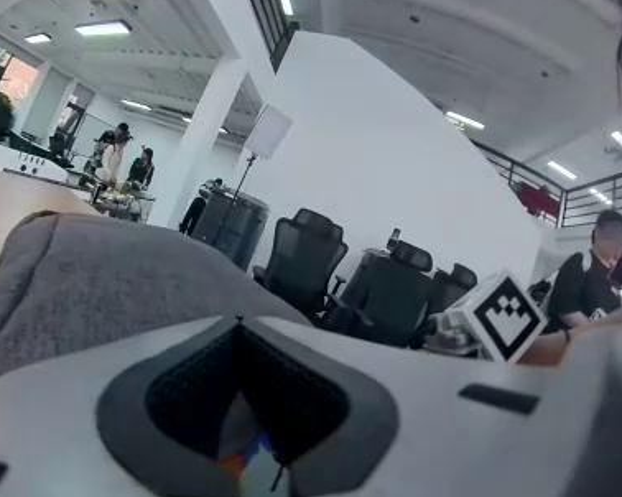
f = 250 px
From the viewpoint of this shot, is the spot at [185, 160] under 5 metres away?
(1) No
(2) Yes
(2)

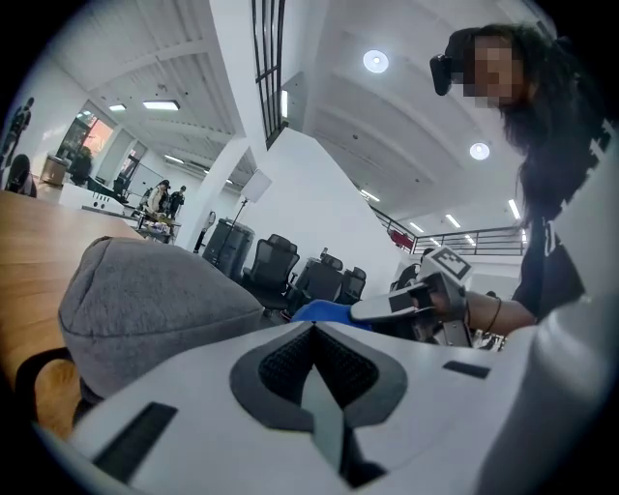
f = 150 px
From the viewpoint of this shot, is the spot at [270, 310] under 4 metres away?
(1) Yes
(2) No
(1)

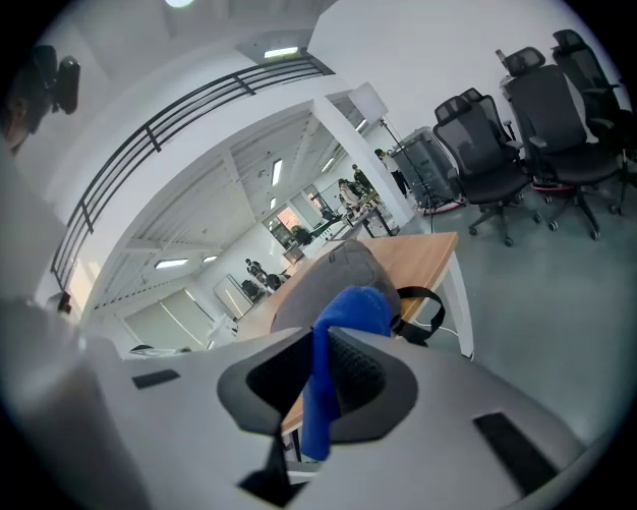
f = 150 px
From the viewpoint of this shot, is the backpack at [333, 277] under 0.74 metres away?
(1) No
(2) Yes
(2)

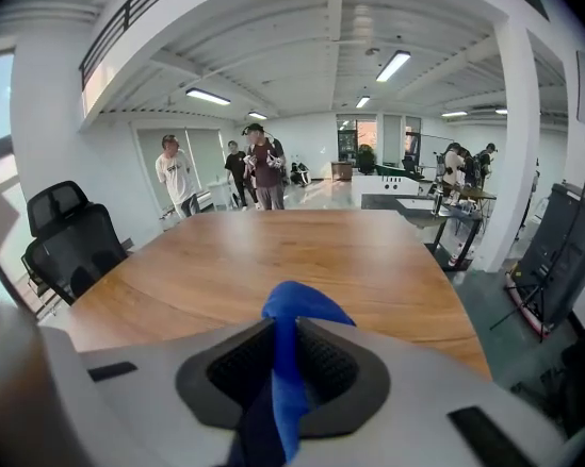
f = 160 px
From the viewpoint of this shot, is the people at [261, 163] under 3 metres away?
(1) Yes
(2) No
(1)

